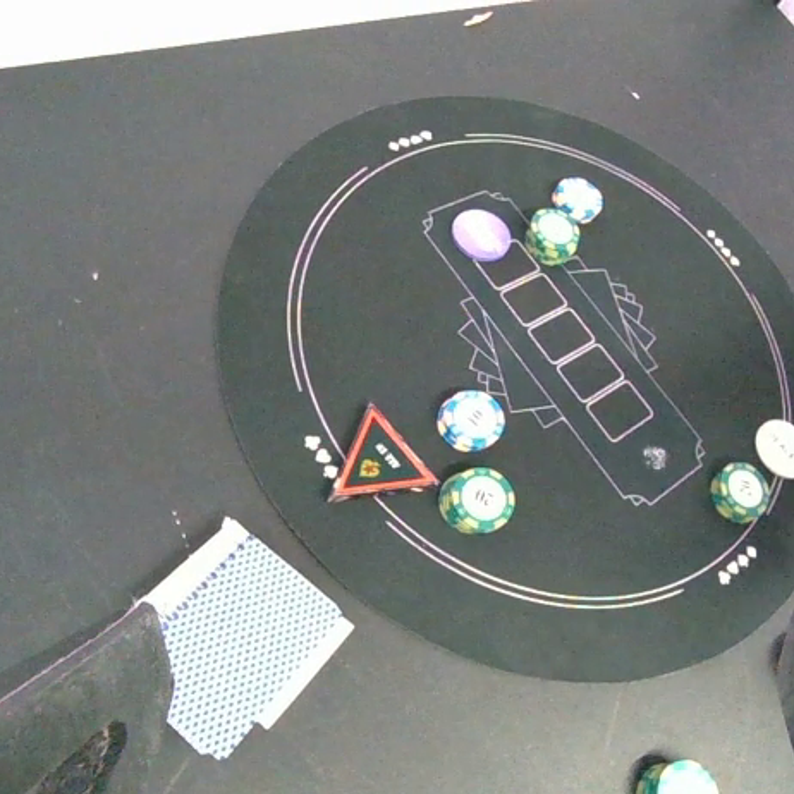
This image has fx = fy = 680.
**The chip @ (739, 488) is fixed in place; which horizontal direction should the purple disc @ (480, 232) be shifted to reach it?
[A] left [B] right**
[B]

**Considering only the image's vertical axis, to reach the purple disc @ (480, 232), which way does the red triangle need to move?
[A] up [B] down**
[A]

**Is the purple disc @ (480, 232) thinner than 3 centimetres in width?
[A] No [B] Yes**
[A]

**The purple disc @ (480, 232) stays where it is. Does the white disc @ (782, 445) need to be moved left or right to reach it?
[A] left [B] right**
[A]

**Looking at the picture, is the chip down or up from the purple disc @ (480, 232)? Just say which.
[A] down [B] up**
[A]

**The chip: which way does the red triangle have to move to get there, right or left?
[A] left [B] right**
[B]

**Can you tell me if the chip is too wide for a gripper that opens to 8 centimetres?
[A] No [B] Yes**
[A]

